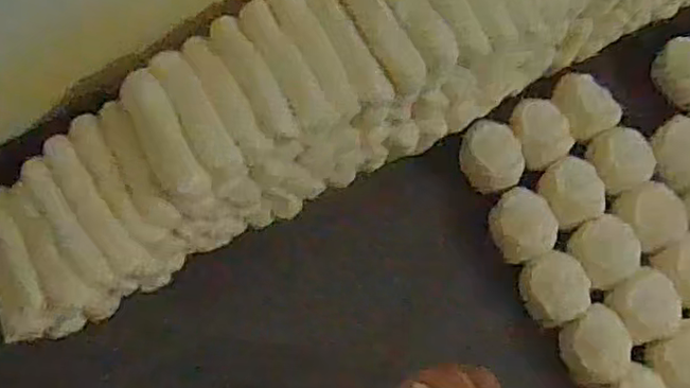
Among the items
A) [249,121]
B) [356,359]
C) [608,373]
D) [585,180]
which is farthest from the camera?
[356,359]

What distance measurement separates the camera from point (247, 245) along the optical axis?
0.892 meters

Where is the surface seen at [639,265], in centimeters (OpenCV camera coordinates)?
(24.6, 5.9, 58.8)

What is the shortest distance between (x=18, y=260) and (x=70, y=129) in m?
0.114

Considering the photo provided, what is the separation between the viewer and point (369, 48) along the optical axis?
497mm

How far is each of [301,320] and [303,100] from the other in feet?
1.597

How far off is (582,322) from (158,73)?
0.396m

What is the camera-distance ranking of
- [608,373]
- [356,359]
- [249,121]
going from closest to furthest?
[249,121] < [608,373] < [356,359]

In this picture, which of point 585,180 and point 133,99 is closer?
point 133,99

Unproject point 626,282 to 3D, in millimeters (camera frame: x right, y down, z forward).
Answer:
(232, 73, 579)

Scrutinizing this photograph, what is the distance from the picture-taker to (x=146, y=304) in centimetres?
83.5

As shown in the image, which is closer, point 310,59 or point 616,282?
point 310,59

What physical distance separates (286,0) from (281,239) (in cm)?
44.4

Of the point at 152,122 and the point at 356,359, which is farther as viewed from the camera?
the point at 356,359

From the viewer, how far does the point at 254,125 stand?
481mm

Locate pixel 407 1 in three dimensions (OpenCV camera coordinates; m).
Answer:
(0.047, -0.147, 0.506)

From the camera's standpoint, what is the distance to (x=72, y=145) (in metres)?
0.513

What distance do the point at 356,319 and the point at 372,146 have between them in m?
0.388

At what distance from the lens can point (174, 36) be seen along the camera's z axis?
1.740 feet

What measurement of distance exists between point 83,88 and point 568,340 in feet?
1.470

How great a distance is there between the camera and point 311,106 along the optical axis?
48.5 cm

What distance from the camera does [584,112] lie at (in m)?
0.631

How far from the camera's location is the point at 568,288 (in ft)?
1.886
